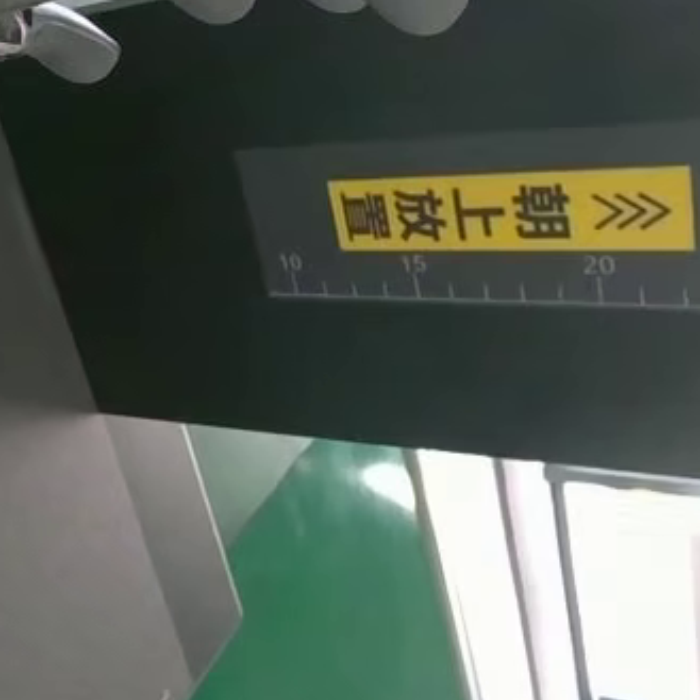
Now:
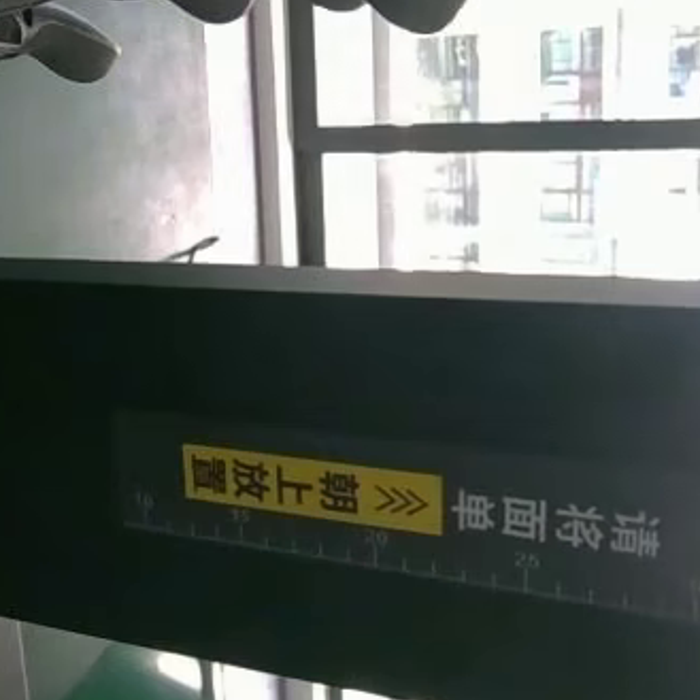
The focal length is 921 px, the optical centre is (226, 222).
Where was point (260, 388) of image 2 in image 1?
[417, 89]
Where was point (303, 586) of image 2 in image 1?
[505, 343]
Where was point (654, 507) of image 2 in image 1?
out of view
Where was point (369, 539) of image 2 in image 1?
[589, 269]
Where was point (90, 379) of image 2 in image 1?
[202, 123]
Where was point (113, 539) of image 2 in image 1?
[263, 316]
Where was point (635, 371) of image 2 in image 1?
out of view
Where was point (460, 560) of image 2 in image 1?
out of view
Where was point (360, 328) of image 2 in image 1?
out of view
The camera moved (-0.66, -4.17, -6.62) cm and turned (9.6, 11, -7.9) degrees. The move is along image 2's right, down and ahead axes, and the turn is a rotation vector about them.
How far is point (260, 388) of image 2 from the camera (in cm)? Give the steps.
Match in image 1: (417, 89)
Lens distortion: small
With the camera's turn undone = (417, 89) rotated by (-9.6, -11, 7.9) degrees = (242, 260)
Disparity in y = 260 − 388 = -128 px
Pixels from centre = 260 − 222 = 38 px
Depth = (focal length × move down − pixels from centre × move ahead) ÷ disparity = (921 × (-4.17) − 38 × (-6.62)) ÷ (-128) = (-3840.57 − (-251.56)) ÷ (-128) = -3589.01 ÷ (-128) = 28.0 cm
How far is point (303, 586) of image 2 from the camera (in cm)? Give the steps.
Match in image 1: (505, 343)
Lens distortion: small
With the camera's turn undone = (505, 343) rotated by (-9.6, -11, 7.9) degrees = (298, 523)
Disparity in y = 523 − 586 = -63 px
Pixels from centre = 523 − 222 = 301 px
Depth = (focal length × move down − pixels from centre × move ahead) ÷ disparity = (921 × (-4.17) − 301 × (-6.62)) ÷ (-63) = (-3840.57 − (-1992.62)) ÷ (-63) = -1847.95 ÷ (-63) = 29.3 cm
